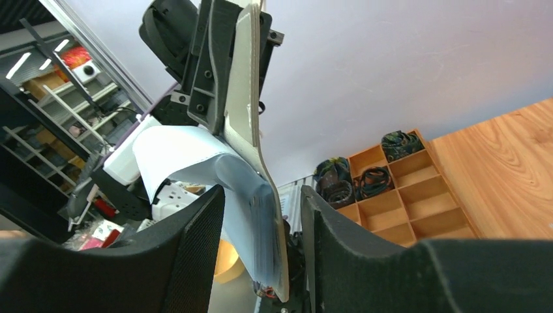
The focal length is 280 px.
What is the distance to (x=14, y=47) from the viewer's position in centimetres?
368.7

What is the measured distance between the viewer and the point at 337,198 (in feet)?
1.998

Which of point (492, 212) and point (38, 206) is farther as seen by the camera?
point (38, 206)

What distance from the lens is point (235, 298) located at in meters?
0.632

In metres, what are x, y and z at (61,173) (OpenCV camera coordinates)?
(-3.035, 0.270, 3.970)

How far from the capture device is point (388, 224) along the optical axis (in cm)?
54.9

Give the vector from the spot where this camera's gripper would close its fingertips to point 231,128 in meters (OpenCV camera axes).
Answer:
(-0.020, -0.035, 0.019)

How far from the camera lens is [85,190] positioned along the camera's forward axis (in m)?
0.598

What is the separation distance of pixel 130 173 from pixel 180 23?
0.279 meters

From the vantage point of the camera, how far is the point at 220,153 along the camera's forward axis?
5.80 inches

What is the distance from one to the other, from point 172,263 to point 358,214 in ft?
1.740

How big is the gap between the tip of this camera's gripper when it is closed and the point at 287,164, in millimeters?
679

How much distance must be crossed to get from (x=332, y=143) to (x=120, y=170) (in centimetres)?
50.9

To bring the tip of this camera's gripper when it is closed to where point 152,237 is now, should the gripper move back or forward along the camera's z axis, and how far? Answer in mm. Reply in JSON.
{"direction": "back", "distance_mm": 71}

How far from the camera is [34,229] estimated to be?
3.337 metres

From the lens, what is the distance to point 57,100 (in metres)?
3.753

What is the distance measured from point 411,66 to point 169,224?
2.138 ft

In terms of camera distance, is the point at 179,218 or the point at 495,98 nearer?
the point at 179,218

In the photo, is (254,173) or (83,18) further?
(83,18)

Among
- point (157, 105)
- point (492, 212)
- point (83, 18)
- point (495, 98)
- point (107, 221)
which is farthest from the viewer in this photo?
point (107, 221)

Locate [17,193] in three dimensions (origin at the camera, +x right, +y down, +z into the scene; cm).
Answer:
(-320.0, 48.0, 346.4)

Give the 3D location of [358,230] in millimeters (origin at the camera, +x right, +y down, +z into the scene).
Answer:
(26, 23, 87)

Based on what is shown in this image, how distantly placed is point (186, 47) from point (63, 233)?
4379mm

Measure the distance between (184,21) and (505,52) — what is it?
62.4 cm

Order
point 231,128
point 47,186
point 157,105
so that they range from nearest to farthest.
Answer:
1. point 231,128
2. point 157,105
3. point 47,186

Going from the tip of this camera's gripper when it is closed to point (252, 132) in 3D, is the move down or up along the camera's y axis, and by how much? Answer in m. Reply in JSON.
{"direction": "up", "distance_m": 0.031}

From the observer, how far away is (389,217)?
560mm
